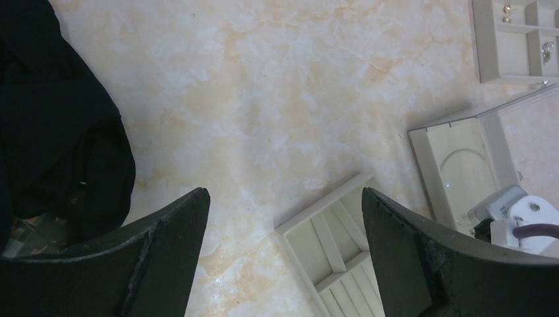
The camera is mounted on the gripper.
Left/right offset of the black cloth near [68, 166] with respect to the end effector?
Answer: left: 17.6 centimeters
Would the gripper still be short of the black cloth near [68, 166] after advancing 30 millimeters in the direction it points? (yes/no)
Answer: yes
